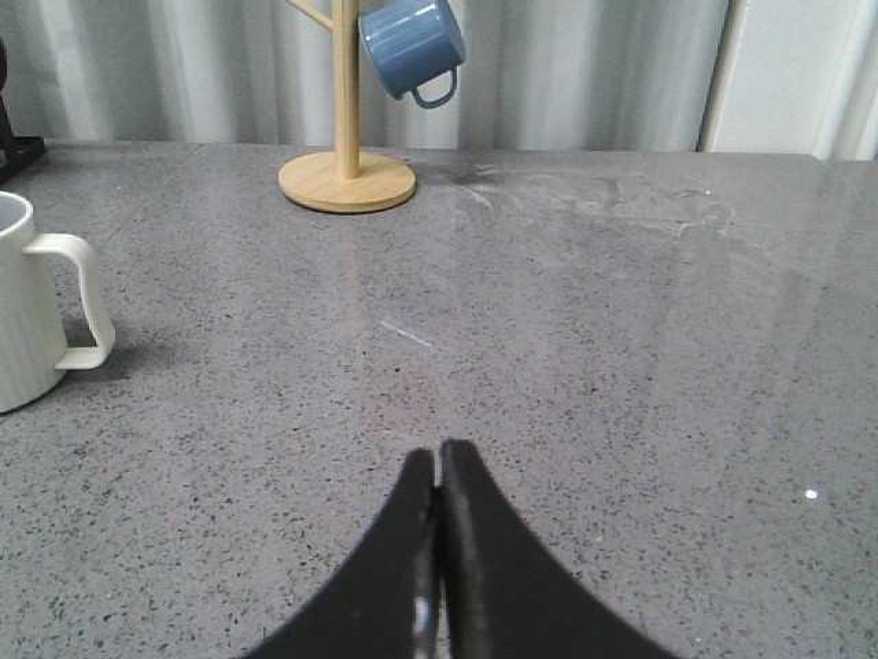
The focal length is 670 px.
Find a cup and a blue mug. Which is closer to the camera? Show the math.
Cup: pixel (37, 356), depth ~ 35.2 cm
Blue mug: pixel (413, 40), depth ~ 52.8 cm
Compare the depths: 35.2 < 52.8
Answer: cup
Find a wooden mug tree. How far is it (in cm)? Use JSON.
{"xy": [346, 179], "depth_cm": 61.8}
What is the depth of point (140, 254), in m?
0.51
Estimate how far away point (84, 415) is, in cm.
35.3
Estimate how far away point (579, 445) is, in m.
0.34
